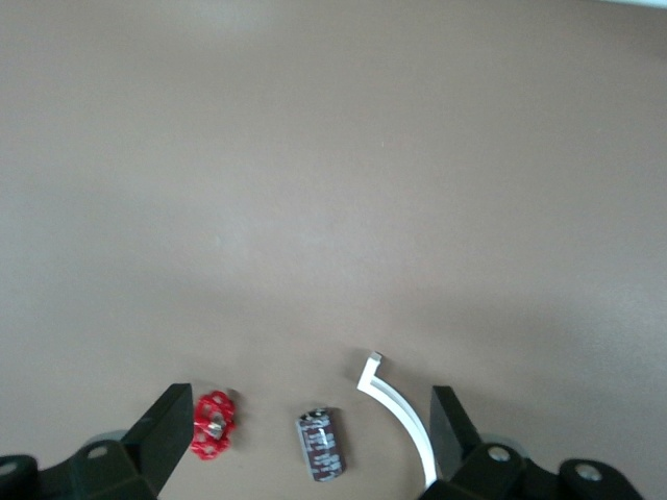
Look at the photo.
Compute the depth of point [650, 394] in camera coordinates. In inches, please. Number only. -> 11.4
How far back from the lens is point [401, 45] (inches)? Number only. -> 13.2
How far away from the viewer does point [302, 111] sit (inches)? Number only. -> 13.8
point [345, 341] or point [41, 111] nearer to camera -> point [345, 341]
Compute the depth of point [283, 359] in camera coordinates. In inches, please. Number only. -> 13.5
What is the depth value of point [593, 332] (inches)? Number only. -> 11.7
